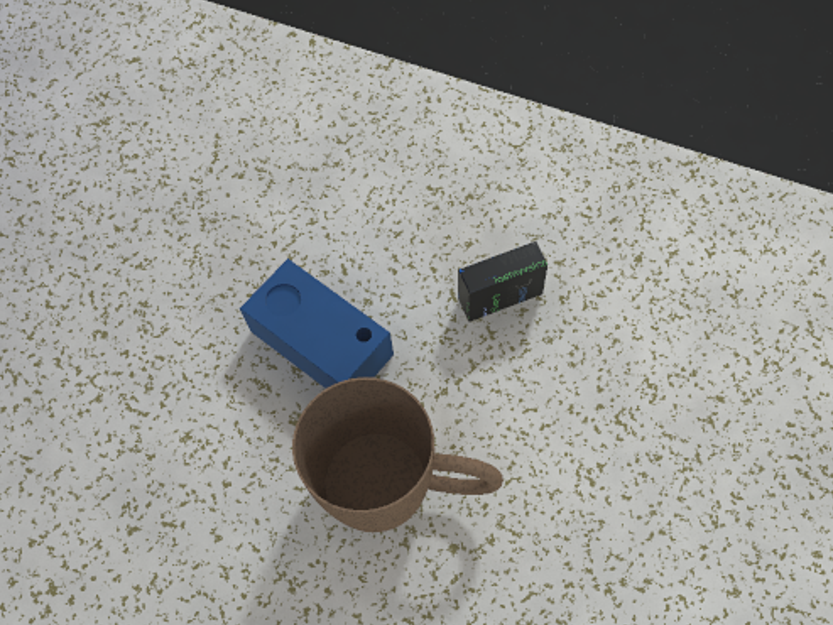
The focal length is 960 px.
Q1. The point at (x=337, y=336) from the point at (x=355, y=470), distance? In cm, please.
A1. 9

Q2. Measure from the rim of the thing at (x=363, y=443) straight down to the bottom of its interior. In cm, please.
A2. 8

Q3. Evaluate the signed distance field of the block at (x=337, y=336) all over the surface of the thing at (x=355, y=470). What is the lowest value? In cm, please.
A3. 2

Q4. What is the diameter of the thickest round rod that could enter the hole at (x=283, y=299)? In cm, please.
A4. 2

